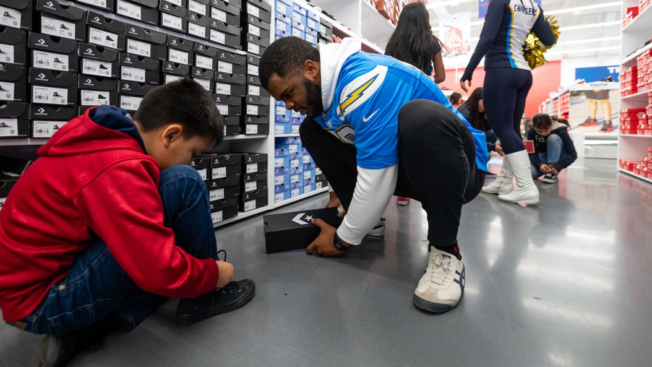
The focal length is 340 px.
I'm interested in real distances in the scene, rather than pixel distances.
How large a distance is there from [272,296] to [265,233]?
0.34 m

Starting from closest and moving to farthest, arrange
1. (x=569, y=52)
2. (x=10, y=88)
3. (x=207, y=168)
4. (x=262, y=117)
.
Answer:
(x=10, y=88) → (x=207, y=168) → (x=262, y=117) → (x=569, y=52)

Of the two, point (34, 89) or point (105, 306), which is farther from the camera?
point (34, 89)

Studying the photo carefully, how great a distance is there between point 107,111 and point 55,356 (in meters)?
0.48

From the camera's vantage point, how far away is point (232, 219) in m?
1.75

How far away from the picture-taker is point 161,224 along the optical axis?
2.07 feet

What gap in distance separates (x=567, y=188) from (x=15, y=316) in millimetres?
3401

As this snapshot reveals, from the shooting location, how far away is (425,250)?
1.35 meters

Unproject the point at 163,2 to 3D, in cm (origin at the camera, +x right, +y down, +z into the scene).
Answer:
(-65, -72, 133)

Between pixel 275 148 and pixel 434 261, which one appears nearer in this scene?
pixel 434 261

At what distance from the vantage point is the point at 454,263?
99 cm

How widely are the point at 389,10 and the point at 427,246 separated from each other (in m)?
3.28

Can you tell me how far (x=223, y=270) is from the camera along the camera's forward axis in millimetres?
796

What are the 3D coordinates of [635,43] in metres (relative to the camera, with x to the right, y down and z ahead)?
(3.55, -1.61, 3.96)

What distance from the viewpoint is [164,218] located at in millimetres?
749

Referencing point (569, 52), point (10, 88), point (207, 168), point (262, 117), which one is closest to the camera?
point (10, 88)

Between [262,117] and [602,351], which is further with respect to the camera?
[262,117]

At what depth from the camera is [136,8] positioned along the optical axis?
4.10 feet

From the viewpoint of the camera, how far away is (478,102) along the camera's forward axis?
282 centimetres

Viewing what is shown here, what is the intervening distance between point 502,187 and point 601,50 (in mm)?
14856

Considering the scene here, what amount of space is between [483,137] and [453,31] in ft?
21.9

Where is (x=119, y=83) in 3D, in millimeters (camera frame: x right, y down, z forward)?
(-740, -359, 1201)

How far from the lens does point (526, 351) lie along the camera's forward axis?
74 centimetres
